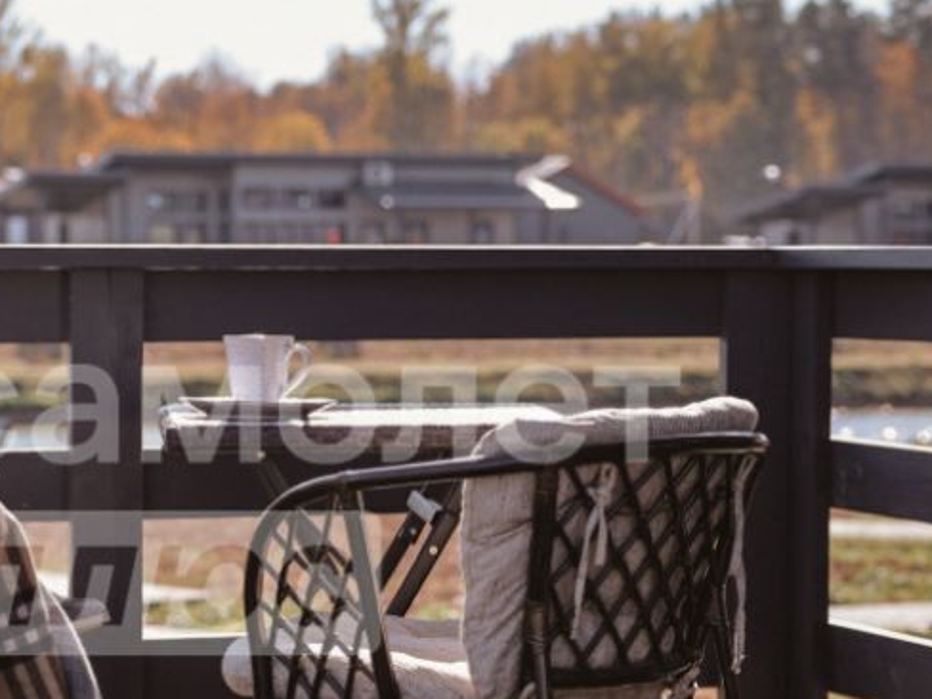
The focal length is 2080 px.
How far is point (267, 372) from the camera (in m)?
3.035
